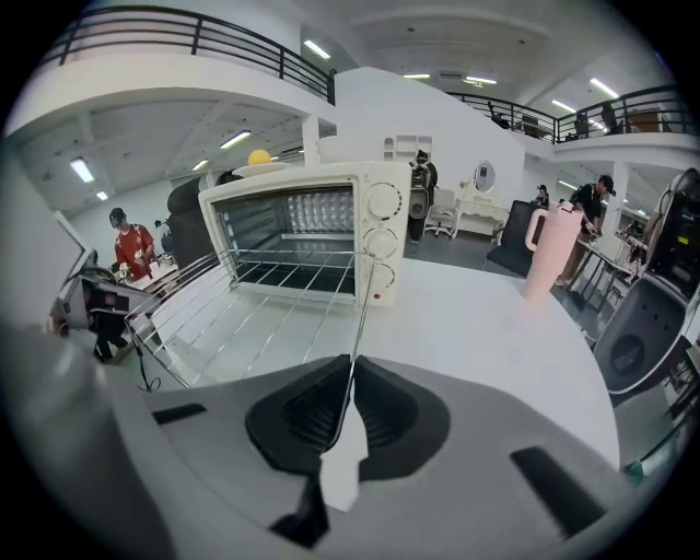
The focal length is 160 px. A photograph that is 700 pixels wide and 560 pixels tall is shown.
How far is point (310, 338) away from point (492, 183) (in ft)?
13.251

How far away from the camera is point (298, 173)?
0.707ft

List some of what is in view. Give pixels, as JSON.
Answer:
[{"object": "oven", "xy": [296, 246]}]

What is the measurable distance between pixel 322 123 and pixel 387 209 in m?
4.162

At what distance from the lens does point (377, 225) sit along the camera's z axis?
23.9cm

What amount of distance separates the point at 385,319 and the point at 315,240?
361 mm

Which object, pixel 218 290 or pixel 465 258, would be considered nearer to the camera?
pixel 218 290

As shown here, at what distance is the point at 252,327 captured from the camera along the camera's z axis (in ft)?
0.975

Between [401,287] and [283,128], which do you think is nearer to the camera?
[401,287]

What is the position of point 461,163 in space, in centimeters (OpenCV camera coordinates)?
(212.1, -213.9, 246.6)

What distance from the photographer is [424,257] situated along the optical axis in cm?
232.5

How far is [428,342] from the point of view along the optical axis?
270mm

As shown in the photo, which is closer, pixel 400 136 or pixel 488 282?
pixel 488 282

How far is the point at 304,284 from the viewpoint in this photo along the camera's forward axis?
1.241 feet

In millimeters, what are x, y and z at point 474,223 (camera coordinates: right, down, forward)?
(2551, -1047, 2866)

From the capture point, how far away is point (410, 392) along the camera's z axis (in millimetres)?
60

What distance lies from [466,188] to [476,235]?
1.009 meters

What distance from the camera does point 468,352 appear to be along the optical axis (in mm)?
239
